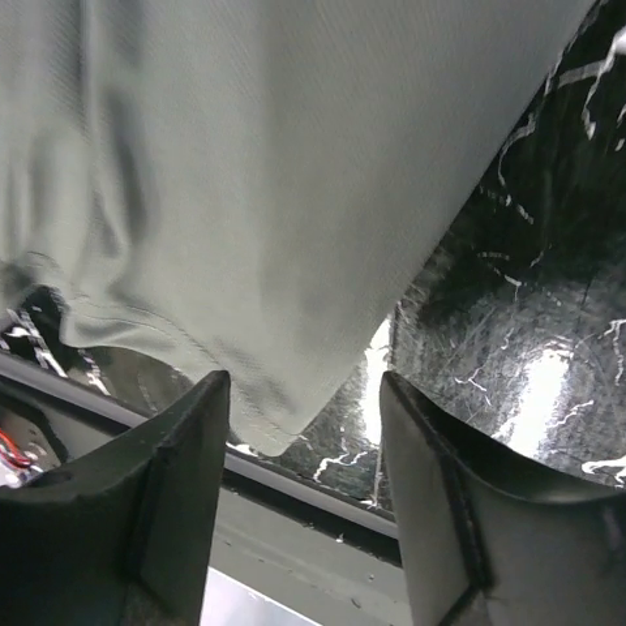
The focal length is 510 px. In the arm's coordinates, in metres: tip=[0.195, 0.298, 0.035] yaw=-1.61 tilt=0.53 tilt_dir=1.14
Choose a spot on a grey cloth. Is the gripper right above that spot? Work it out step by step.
Grey cloth: pixel (230, 176)
Going straight down, the gripper lands at: (342, 333)
Offset right in the picture ≈ -0.037 m
Offset up in the picture ≈ 0.048 m
Picture right, in the arm's axes = (cos(yaw), sin(yaw)) = (cos(-1.61), sin(-1.61)) = (-0.039, -0.999)
Picture up, in the arm's axes = (-sin(yaw), cos(yaw)) = (0.999, -0.039)
Move = offset right × picture right + offset up × picture up = -0.037 × (-0.039, -0.999) + 0.048 × (0.999, -0.039) = (0.049, 0.035) m
New position = tip + move = (0.195, 0.298) + (0.049, 0.035) = (0.244, 0.333) m
Length of the move = √(0.049² + 0.035²) = 0.060 m
Lined up (within 0.02 m)? 0.060 ≥ 0.02, so no
